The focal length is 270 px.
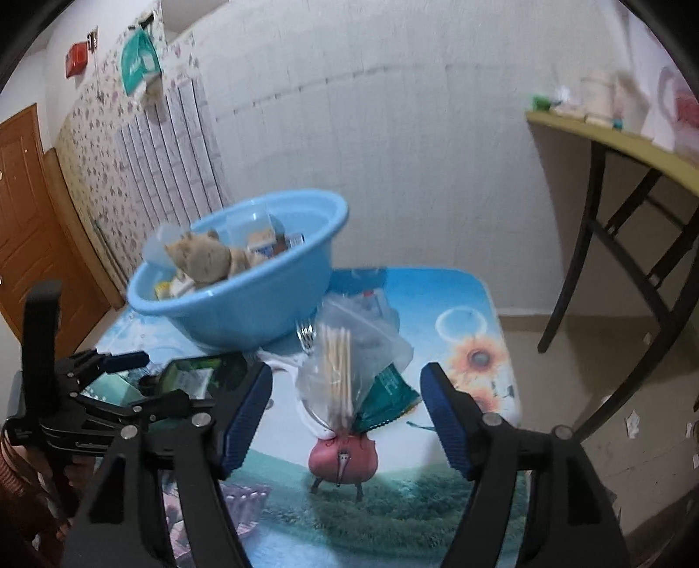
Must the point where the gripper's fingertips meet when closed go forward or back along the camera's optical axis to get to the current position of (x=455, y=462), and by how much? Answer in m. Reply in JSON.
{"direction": "back", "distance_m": 0.063}

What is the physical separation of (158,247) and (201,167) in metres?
0.716

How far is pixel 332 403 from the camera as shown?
156mm

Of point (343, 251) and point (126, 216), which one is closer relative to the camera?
point (343, 251)

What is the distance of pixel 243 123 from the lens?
632 millimetres

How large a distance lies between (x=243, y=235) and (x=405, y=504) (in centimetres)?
36.6

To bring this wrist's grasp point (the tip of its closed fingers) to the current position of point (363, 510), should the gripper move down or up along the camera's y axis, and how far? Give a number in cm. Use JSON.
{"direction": "down", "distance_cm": 9.2}

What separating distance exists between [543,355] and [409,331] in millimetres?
827

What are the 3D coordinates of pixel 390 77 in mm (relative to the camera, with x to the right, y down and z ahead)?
(106, -518, 477)

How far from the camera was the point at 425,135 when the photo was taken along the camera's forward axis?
0.553 m

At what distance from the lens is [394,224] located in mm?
739

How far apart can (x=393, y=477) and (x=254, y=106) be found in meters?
0.844

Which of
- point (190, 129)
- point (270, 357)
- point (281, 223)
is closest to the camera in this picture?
point (270, 357)

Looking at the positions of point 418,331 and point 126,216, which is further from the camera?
point 126,216

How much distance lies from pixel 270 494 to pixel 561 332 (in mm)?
1086

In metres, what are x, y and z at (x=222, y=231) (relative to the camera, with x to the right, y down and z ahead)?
(-0.179, -0.091, 0.351)

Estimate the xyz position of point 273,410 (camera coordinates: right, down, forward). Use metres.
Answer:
(-0.057, 0.090, 0.191)

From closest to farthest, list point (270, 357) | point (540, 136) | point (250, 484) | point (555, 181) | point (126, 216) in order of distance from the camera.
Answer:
point (250, 484) → point (270, 357) → point (540, 136) → point (555, 181) → point (126, 216)

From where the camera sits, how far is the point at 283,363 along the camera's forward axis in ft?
0.698

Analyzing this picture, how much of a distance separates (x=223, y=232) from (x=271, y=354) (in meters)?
0.223

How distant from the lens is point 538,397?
0.629 meters

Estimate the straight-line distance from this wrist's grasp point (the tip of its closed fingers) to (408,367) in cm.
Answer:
9.3

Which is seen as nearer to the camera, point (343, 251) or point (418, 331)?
point (418, 331)

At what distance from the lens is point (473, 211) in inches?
25.29

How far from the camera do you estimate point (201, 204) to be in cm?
86.4

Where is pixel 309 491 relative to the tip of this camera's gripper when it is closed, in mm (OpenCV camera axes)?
(-25, 88, 6)

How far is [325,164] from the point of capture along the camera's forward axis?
0.674 m
